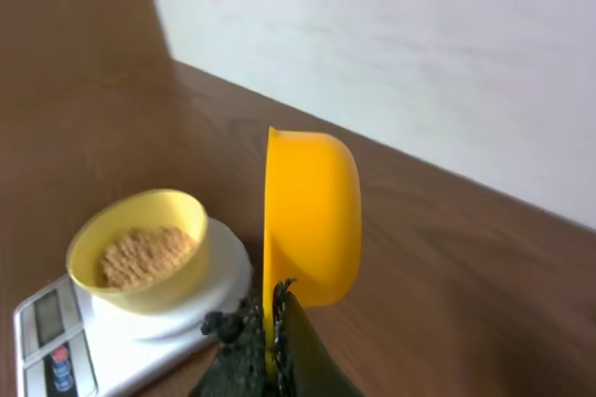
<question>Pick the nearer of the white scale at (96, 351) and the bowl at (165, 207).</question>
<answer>The white scale</answer>
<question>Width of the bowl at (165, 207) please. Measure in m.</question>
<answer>0.122 metres</answer>
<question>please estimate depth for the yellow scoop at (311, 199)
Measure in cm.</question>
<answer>10.3 centimetres</answer>
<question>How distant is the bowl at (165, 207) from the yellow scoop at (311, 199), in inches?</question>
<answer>10.5 inches</answer>
